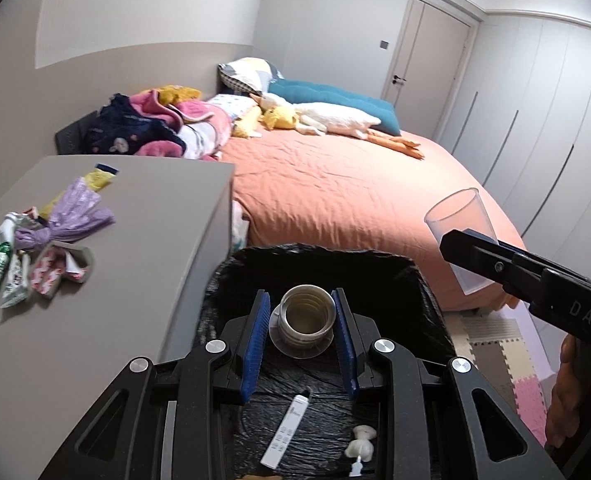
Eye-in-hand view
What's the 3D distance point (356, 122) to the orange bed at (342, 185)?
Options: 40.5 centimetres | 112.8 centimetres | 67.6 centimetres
67.6 centimetres
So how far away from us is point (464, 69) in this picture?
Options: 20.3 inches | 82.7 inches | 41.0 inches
82.7 inches
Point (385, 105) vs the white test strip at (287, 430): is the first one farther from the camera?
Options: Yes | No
Yes
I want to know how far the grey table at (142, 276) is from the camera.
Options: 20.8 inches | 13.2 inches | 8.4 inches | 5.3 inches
8.4 inches
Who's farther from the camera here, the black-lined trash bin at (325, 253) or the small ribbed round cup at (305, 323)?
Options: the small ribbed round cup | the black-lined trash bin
the black-lined trash bin
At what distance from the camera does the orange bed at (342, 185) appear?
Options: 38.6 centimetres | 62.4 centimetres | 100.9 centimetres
100.9 centimetres
